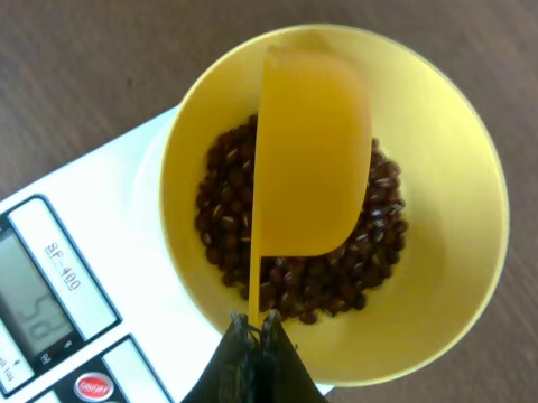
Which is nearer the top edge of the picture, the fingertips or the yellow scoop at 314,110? The yellow scoop at 314,110.
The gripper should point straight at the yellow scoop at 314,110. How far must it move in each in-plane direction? 0.6 inches right, 2.0 inches up.
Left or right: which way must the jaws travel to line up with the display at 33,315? Left.
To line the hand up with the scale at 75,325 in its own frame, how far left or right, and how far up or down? 3.1 inches left, 1.6 inches down.
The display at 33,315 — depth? 6.0 inches.
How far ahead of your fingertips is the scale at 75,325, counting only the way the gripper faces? 1.8 inches.
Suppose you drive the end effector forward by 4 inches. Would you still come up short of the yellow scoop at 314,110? Nope.
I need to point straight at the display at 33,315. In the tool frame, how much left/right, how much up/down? 3.8 inches left, 1.5 inches down.
